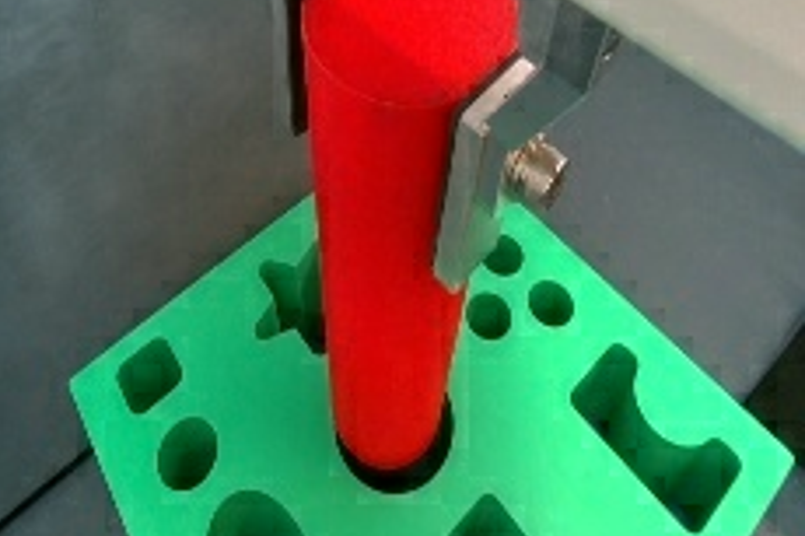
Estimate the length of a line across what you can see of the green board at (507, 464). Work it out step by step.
Real size ≈ 29.0 cm
Edges: (103, 464), (789, 464)
Apparent size = 789 - 103 = 686 px
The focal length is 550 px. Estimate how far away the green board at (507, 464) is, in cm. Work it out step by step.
Distance = focal length × real size / apparent size = 550 × 29.0 / 686 = 23.3 cm
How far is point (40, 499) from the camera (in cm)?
28.7
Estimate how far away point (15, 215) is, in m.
0.277
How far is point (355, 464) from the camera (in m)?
0.234
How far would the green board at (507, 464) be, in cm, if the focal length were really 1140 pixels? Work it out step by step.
Distance = focal length × real size / apparent size = 1140 × 29.0 / 686 = 48.2 cm
